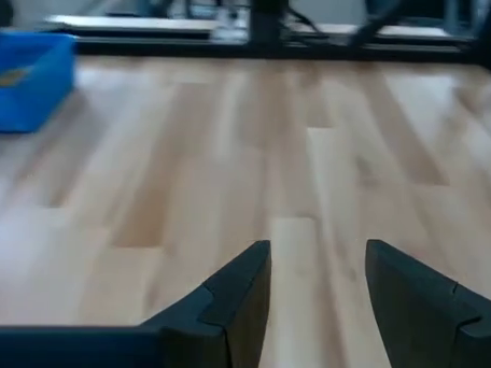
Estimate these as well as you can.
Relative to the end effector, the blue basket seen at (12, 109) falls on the left.
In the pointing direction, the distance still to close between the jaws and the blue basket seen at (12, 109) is 25.8 cm.
